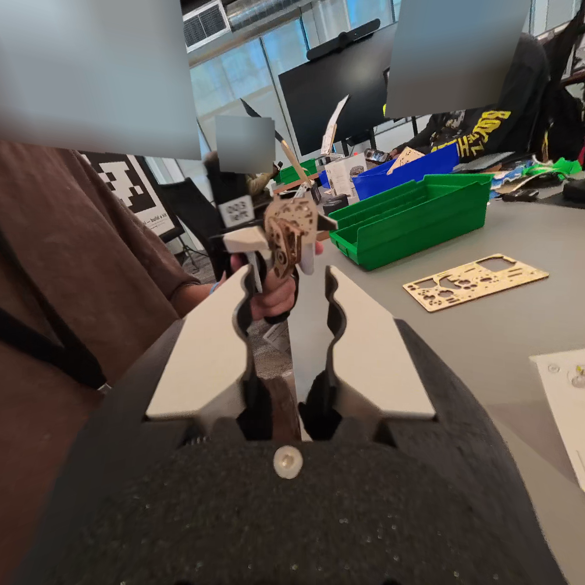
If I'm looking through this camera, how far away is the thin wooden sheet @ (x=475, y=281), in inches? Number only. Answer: 15.0
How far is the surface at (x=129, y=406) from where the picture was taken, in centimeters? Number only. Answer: 6.4
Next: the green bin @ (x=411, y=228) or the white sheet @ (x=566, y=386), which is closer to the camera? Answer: white sheet
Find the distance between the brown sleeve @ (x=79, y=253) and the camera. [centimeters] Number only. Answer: 23.3
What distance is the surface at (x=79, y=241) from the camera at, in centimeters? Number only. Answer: 23.6
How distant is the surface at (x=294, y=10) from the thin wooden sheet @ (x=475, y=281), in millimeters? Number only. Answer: 5552
